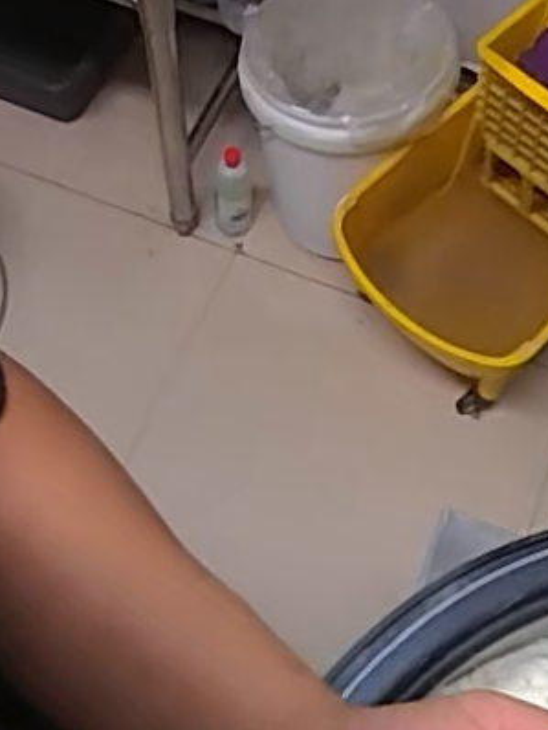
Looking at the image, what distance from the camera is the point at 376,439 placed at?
1785 millimetres

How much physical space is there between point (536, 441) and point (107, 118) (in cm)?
97.6

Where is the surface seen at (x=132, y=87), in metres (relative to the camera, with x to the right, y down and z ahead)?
(-0.262, -0.515, 1.907)

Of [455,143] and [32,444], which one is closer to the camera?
[32,444]

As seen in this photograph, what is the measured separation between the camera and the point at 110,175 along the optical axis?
1.876m

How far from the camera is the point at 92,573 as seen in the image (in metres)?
0.381

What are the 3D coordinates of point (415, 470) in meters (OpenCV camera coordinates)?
(0.236, 0.174, 1.751)

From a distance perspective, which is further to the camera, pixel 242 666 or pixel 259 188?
pixel 259 188

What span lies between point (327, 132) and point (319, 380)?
1.646 feet

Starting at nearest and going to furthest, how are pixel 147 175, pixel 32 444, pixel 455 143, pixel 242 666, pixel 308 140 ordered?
pixel 242 666 < pixel 32 444 < pixel 308 140 < pixel 455 143 < pixel 147 175

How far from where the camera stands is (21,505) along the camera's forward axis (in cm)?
38.8

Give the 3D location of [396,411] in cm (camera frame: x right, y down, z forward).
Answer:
(20.8, 7.8, 176.6)

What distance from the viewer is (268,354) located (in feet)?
6.050

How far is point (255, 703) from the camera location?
36.0cm

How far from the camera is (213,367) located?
1869 millimetres

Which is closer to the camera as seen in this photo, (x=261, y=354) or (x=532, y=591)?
(x=532, y=591)

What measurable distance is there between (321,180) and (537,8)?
508 mm

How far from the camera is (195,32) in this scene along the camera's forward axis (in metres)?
1.988

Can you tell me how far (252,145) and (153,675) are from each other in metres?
1.478

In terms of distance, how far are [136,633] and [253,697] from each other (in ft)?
0.152

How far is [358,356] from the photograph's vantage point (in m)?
1.796

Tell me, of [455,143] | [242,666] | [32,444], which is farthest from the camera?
[455,143]

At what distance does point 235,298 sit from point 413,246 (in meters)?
0.337
